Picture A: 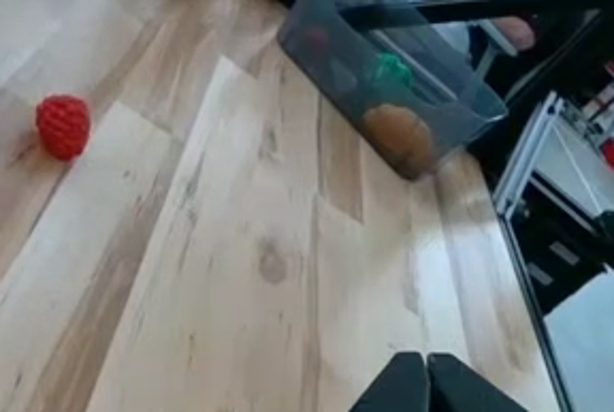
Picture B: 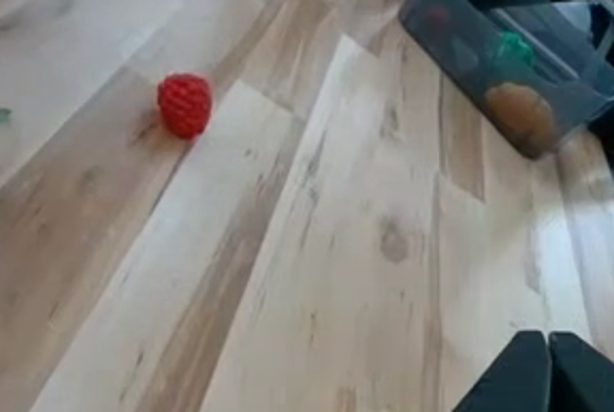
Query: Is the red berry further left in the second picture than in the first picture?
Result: no
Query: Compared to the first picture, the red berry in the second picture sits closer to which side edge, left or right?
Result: right
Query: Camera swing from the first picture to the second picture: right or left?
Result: left
